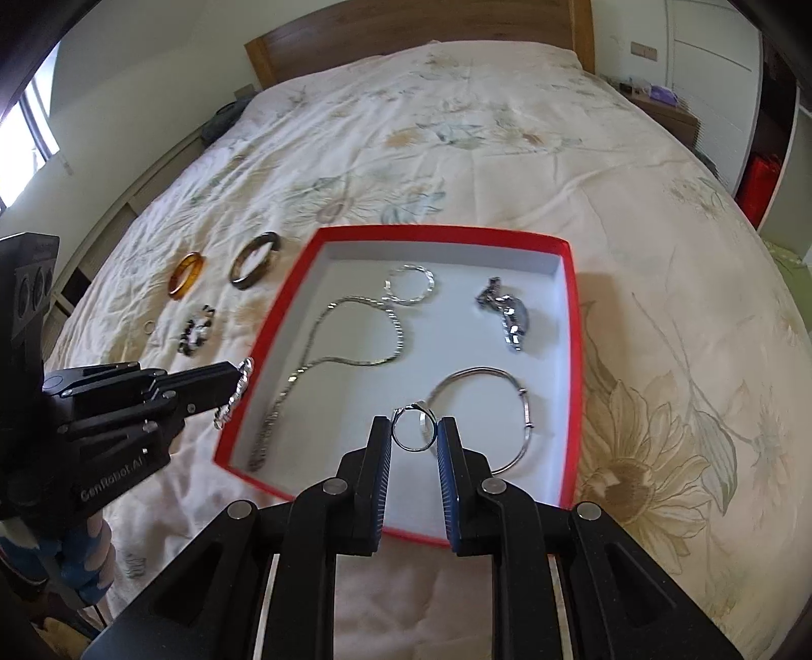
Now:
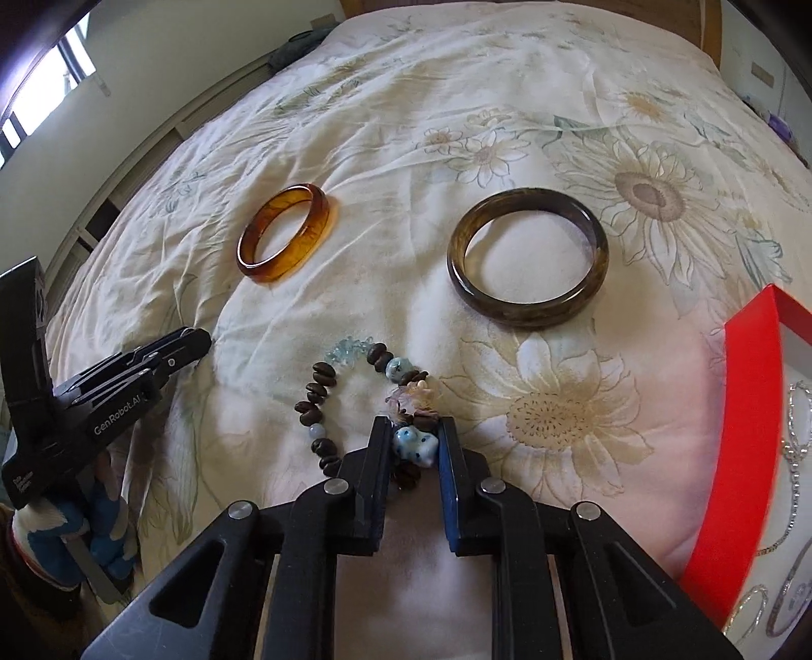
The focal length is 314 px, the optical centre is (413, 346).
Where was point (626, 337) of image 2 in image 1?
[280, 281]
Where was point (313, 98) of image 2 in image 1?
[213, 189]
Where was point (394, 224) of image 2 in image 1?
[222, 264]
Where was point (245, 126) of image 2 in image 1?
[174, 214]
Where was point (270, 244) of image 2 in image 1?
[181, 283]
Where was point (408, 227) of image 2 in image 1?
[226, 264]
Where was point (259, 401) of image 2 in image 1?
[170, 341]
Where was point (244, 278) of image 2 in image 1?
[170, 300]
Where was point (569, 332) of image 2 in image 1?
[257, 285]
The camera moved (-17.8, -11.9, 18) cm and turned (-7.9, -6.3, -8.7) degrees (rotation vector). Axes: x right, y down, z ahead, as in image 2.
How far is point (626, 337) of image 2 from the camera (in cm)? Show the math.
In image 1: (280, 281)
Lens distortion: too large to triangulate
Depth ~ 11.0 cm
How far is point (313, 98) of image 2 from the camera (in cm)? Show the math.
In image 1: (213, 189)
Lens distortion: too large to triangulate
Depth ~ 33.5 cm
